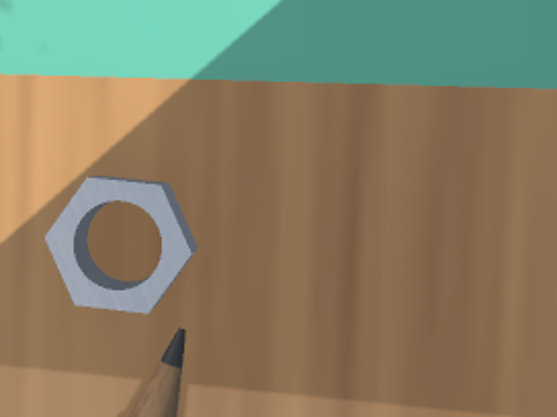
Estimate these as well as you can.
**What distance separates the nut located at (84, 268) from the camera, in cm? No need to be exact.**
The camera is 10 cm from the nut located at (84, 268).

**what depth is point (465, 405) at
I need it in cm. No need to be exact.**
Looks like 11 cm.

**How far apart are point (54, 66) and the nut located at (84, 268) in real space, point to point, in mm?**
They're about 22 mm apart.

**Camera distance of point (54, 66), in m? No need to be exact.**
Maybe 0.11 m.

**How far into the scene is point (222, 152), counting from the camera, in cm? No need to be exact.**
About 11 cm.

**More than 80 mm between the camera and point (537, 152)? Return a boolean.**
true

